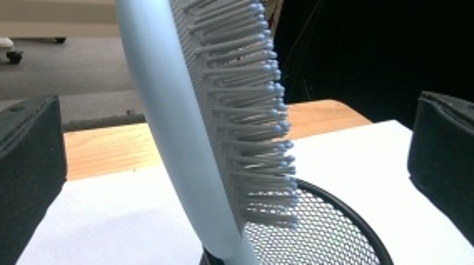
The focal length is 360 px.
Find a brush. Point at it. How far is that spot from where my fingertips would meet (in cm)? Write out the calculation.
Where the fingertips would meet: at (230, 108), depth ≈ 11.4 cm
Brush: at (194, 32), depth ≈ 9.5 cm
Forward = object depth − fingertip depth = 9.5 − 11.4 = -1.9 cm
Right of the fingertips ≈ -1.1 cm
Down from the fingertips ≈ -2.1 cm
Straight-line distance = √(forward² + right² + down²) = √((-1.9)² + (-1.1)² + (-2.1)²) = 3.0 cm
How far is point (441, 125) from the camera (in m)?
0.081
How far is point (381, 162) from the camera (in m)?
0.416
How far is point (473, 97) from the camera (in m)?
1.098
